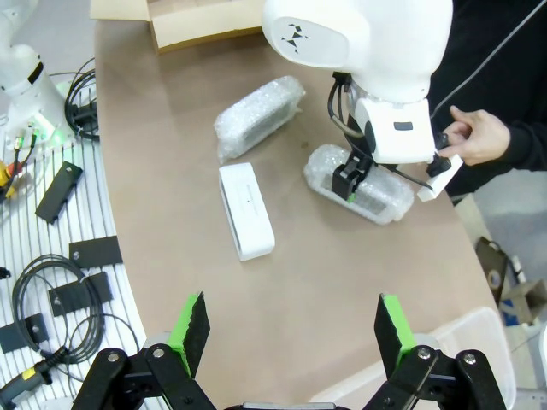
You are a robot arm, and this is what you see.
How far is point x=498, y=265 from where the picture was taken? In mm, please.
1481 millimetres
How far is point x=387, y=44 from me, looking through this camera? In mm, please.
231 millimetres
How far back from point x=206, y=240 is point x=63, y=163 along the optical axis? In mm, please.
148 millimetres
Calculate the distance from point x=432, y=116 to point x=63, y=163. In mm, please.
864 millimetres
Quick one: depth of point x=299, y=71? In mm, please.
623 millimetres
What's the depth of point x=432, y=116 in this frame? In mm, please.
610 millimetres
